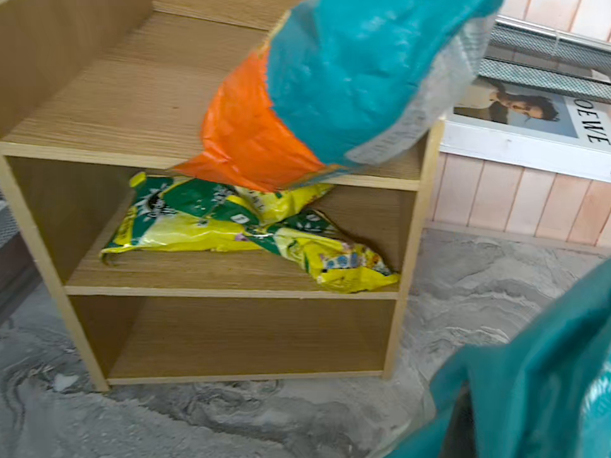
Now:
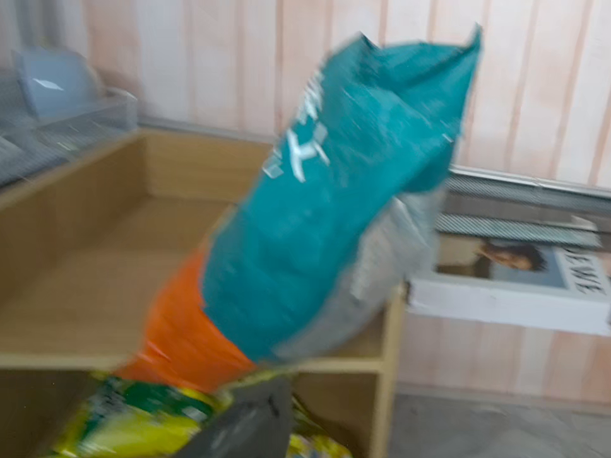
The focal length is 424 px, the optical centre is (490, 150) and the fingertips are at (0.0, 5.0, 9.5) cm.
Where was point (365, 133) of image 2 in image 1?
out of view
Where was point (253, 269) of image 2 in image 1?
[332, 68]
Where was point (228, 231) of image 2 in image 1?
[289, 34]
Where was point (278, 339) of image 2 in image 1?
[355, 141]
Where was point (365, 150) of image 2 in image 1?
out of view
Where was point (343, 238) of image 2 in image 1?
[434, 39]
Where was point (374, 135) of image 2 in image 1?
out of view
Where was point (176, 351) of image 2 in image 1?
[239, 150]
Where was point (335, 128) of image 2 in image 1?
out of view
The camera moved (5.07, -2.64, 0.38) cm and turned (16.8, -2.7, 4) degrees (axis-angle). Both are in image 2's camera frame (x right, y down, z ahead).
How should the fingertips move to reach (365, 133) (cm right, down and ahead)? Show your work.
Match in image 1: out of view, so can't triangulate
Depth by eye ≈ 20.5 cm
Right of the camera = (x - centre x) · depth / focal length = (365 - 490) · 20.5 / 424 = -6.0 cm
Down from the camera = (y - centre y) · depth / focal length = (133 - 150) · 20.5 / 424 = -0.8 cm
Offset = (right, down, depth) - fingertips = (-6.0, -0.8, 20.5) - (0.0, 5.0, 9.5) = (-6.0, -5.8, 11.0) cm
Would the fingertips close on that exact spot? no
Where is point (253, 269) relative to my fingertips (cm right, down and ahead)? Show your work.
Match in image 1: (332, 68)
Lens distortion: small
Without the rotation = (332, 68) rotated by (-16.8, 2.7, -4) degrees = (355, 204)
Disparity in x = 355 - 253 = 102 px
Pixels from centre = 355 - 490 = -135 px
Depth = (focal length · move right - pixels from centre · move ahead) / disparity = (424 · 5.07 - (-135) · 0.38) / 102 = (2149.68 - (-51.3)) / 102 = 2200.98 / 102 = 21.6 cm
Right of the camera ≈ -12.0 cm
Down from the camera ≈ 5.6 cm
Offset = (right, down, depth) - fingertips = (-12.0, 5.6, 21.6) - (0.0, 5.0, 9.5) = (-12.0, 0.6, 12.1) cm
Would the fingertips close on that exact spot? no
